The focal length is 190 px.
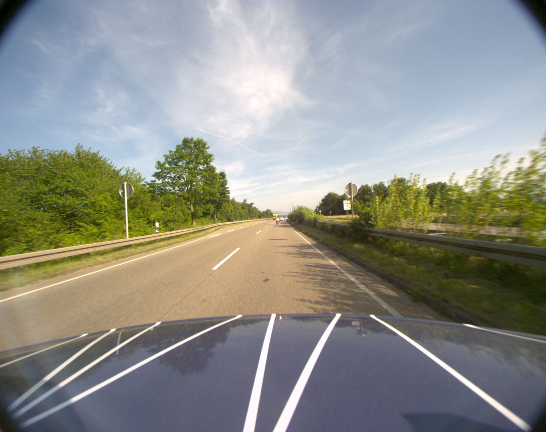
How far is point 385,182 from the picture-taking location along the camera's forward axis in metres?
73.0

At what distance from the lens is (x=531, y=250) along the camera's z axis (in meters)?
3.16

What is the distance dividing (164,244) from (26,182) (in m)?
22.1

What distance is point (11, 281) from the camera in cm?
498

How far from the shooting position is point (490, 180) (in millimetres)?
3189

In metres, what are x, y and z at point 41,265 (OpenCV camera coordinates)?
(-6.67, 1.34, 5.50)

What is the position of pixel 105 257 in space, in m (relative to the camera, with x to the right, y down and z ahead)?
(-7.07, 1.64, 8.01)

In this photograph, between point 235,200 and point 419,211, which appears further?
point 235,200

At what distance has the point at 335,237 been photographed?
11.5 metres

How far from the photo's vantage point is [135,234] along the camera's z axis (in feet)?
46.1

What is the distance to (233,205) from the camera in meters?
53.4

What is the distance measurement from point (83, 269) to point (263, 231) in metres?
15.1

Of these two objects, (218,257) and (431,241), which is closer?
(431,241)

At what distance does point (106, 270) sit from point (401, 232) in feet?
33.3

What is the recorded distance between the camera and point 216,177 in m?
22.0

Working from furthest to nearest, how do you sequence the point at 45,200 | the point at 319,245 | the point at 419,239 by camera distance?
1. the point at 45,200
2. the point at 319,245
3. the point at 419,239

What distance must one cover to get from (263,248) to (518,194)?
8.56 m

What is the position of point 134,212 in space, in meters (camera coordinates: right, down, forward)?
(-12.15, -0.44, 16.67)

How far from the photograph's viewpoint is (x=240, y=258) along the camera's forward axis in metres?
7.73

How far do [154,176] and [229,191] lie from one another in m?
15.6

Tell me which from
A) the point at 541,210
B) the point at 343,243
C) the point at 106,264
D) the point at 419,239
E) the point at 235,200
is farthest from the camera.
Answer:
the point at 235,200

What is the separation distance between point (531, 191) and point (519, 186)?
565mm

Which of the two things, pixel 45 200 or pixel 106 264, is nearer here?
pixel 106 264
